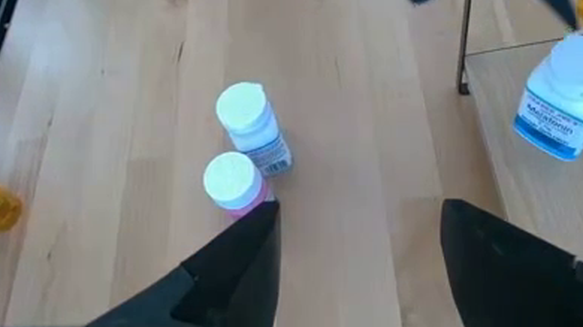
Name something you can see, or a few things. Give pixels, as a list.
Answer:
- thin black shelf post (464, 32)

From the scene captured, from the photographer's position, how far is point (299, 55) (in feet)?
1.565

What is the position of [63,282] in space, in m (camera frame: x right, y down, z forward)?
(-0.191, 0.101, 0.426)

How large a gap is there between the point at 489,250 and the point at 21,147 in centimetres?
52.8

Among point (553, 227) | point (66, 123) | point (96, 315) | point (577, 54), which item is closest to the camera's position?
point (577, 54)

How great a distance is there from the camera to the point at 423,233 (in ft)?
1.201

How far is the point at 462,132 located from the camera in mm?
396

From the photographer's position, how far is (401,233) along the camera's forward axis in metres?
0.371

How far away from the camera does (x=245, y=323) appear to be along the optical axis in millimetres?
72

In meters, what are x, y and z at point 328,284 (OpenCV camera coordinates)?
(0.028, 0.091, 0.367)

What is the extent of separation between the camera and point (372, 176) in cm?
39.8

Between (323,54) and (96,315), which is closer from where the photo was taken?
(96,315)

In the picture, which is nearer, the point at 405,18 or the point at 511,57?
the point at 511,57

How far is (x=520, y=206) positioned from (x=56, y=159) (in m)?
0.423

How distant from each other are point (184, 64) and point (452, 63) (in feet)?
0.881

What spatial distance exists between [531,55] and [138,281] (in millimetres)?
364

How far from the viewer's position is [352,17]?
0.483 metres

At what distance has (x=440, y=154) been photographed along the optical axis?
0.392 m
